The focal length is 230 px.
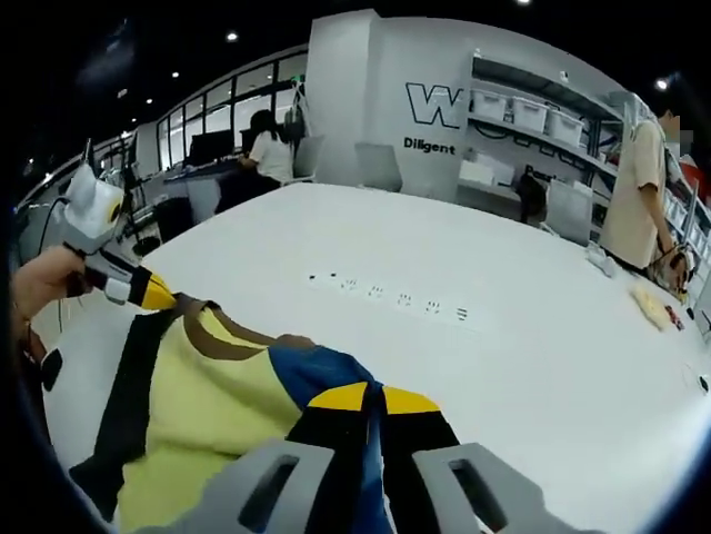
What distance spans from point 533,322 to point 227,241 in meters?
0.61

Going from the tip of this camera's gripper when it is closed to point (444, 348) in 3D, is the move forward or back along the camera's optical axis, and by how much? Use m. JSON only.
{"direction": "forward", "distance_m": 0.127}

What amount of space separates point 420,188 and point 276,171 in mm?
1430

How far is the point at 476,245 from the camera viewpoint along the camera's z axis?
0.50 m

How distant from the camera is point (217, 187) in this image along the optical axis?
151.8 cm

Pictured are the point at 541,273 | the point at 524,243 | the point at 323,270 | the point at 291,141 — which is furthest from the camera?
the point at 291,141

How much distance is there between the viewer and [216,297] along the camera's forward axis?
0.985 feet

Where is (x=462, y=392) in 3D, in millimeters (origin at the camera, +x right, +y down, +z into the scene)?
(95, 115, 205)

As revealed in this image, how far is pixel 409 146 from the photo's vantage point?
2.09 m

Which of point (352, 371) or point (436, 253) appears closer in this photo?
point (352, 371)

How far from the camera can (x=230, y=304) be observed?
292 mm

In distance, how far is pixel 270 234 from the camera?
0.48m

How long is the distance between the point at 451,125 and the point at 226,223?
2.22 m

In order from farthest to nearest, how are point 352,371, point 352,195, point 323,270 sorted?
point 352,195 > point 323,270 > point 352,371

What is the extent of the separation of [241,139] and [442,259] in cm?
406.0

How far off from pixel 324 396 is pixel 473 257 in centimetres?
43.7

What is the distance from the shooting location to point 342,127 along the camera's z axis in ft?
6.23

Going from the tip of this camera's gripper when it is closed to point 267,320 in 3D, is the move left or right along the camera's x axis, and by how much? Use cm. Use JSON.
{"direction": "left", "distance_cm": 14.0}

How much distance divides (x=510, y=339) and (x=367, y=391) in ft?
0.83

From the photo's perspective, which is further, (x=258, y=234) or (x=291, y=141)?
(x=291, y=141)

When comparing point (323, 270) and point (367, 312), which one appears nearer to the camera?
point (367, 312)

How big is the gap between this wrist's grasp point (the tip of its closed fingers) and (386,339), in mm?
136

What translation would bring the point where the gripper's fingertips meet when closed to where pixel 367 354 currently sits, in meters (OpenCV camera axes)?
(-0.013, 0.026, 0.116)

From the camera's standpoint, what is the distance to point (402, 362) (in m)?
0.24

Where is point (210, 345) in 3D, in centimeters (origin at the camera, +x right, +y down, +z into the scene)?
(-13.1, 5.5, 15.7)

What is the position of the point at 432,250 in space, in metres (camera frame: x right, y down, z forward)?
(0.128, -0.056, 0.456)

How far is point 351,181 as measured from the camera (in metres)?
2.14
